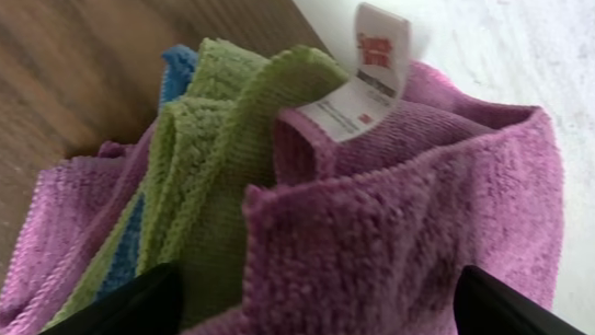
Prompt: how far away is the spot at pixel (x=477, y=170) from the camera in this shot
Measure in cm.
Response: roughly 9.1cm

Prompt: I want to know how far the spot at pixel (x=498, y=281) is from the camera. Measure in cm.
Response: roughly 8.0cm

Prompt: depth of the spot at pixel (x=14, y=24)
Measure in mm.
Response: roughly 149mm

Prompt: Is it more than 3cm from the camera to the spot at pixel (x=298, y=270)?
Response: yes

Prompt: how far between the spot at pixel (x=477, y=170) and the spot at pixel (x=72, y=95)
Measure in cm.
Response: roughly 16.5cm

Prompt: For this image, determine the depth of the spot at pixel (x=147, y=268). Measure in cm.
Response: roughly 9.2cm

